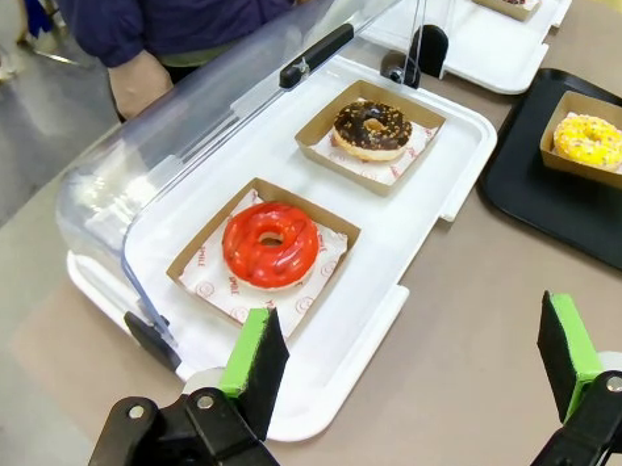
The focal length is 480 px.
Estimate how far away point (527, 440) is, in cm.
35.9
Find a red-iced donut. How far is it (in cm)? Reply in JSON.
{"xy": [271, 240], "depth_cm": 44.5}
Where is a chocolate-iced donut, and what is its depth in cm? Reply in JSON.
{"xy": [372, 131], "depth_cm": 55.9}
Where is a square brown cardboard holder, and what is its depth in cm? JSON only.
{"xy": [575, 103], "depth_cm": 63.4}
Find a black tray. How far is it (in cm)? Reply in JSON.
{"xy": [621, 227], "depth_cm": 53.7}
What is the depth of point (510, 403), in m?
0.382
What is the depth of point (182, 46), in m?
0.655
